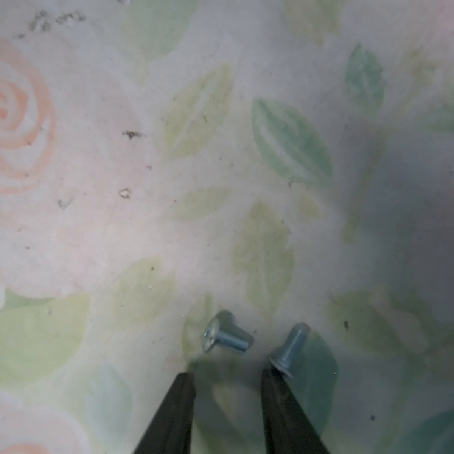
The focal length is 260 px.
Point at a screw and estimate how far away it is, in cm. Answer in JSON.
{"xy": [221, 333], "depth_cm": 9.7}
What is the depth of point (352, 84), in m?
0.09
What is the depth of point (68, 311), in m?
0.10
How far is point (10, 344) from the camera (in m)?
0.10
